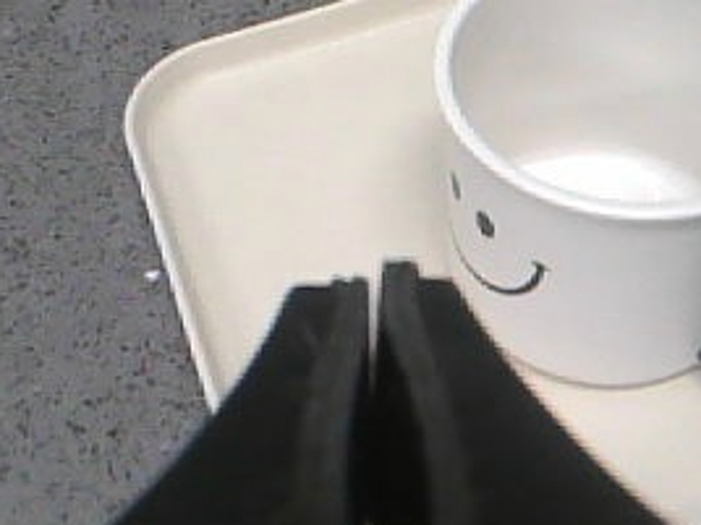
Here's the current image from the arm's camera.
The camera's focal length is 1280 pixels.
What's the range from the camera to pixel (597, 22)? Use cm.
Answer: Its depth is about 34.4 centimetres.
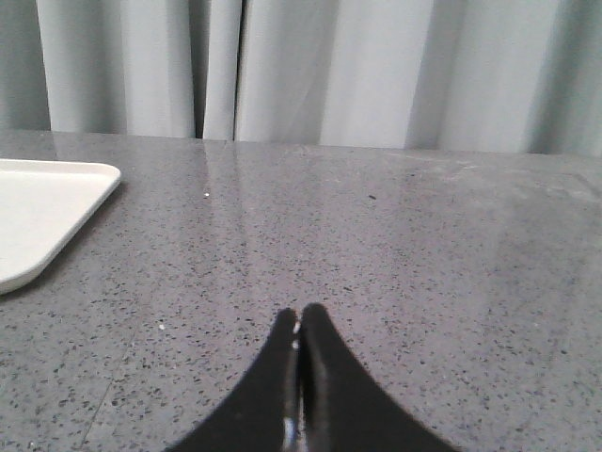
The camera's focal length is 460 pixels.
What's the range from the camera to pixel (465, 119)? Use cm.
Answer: Its depth is about 63.9 centimetres.
